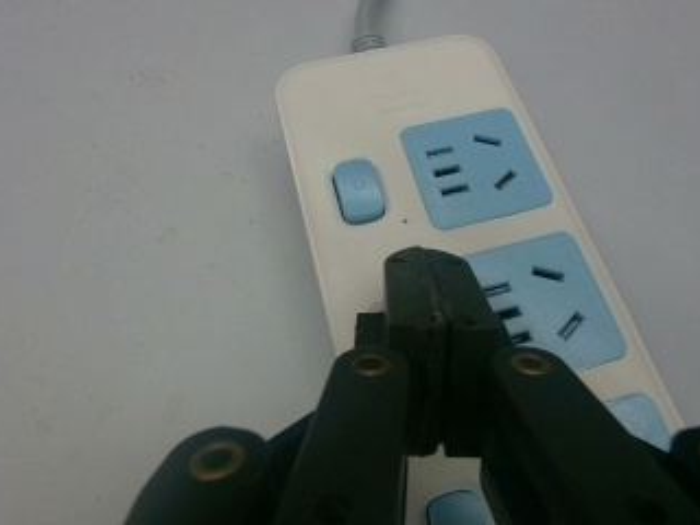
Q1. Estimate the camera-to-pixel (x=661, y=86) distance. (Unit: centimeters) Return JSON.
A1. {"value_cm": 17.6}

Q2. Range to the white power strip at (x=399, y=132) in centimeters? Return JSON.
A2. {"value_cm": 13.4}

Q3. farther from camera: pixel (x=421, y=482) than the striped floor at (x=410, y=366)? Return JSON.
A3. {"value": null}

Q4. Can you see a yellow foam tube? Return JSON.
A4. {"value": false}

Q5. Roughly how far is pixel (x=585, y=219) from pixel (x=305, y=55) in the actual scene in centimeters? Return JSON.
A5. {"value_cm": 12.2}

